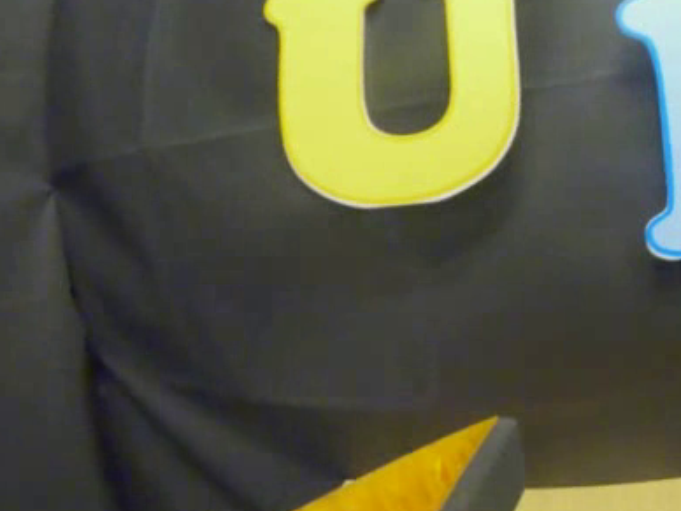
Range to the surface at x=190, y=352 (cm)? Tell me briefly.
The surface at x=190, y=352 is at a depth of 84.7 cm.
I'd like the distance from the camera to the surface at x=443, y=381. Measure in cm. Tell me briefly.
The distance from the camera to the surface at x=443, y=381 is 66.7 cm.
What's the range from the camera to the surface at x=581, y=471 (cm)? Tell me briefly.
The depth of the surface at x=581, y=471 is 62.6 cm.
